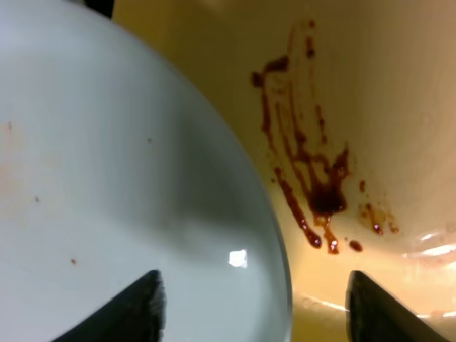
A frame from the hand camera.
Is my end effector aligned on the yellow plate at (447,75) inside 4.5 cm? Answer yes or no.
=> No
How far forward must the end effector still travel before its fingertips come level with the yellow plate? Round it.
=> ~3 cm
